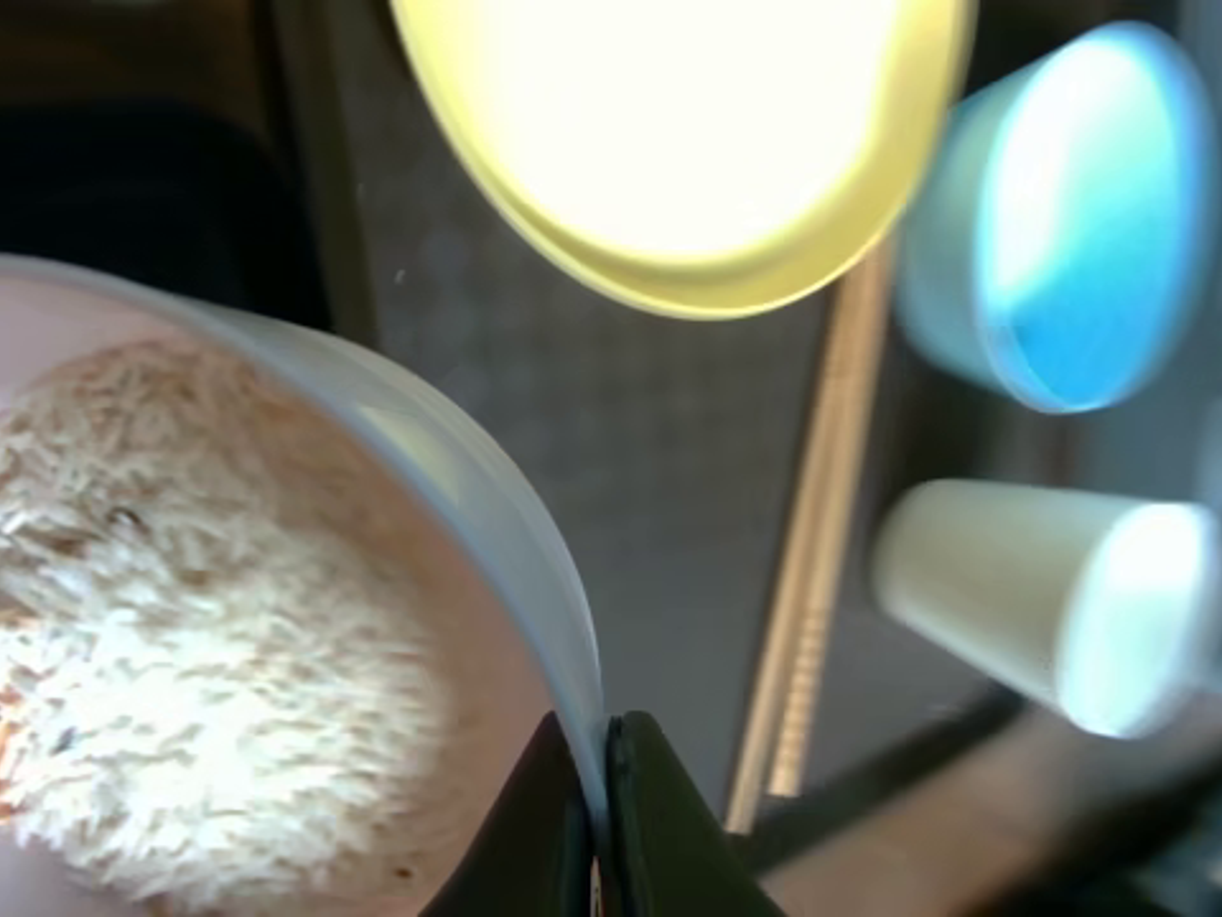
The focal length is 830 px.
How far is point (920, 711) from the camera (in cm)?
34.6
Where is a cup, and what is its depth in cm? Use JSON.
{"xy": [1057, 584], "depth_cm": 24.1}
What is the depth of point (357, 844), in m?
0.125
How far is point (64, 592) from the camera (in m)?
0.113
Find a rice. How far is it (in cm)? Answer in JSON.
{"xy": [243, 767], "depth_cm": 12.3}
